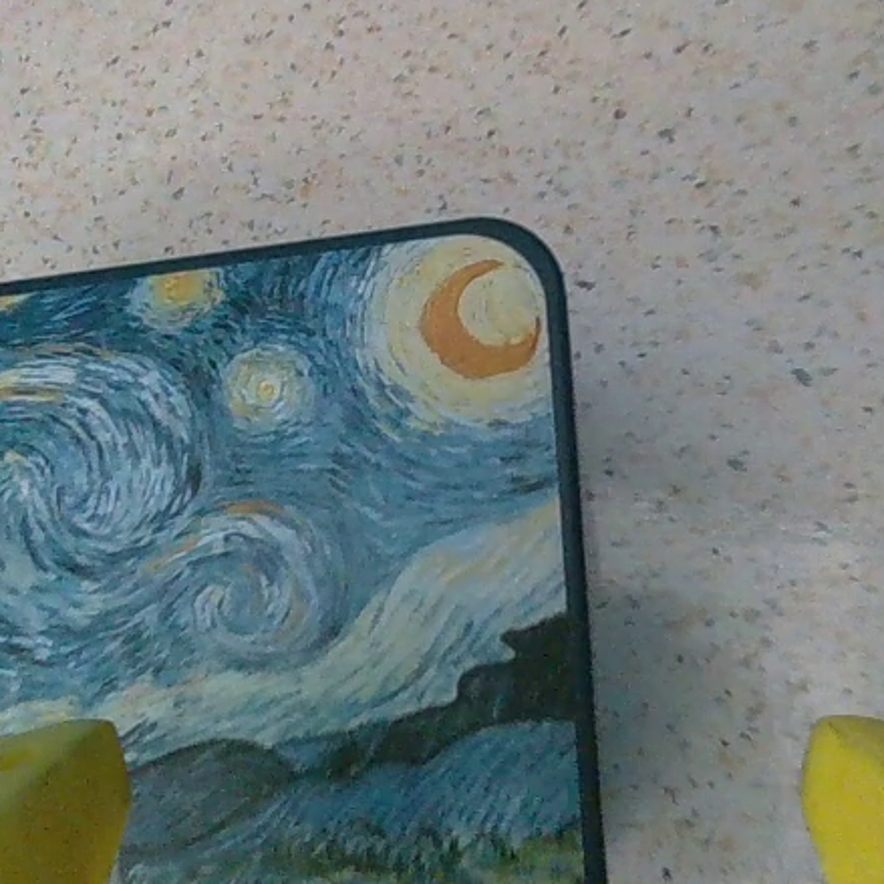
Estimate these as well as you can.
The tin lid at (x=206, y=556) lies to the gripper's left.
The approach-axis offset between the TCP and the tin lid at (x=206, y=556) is 0.038 meters.
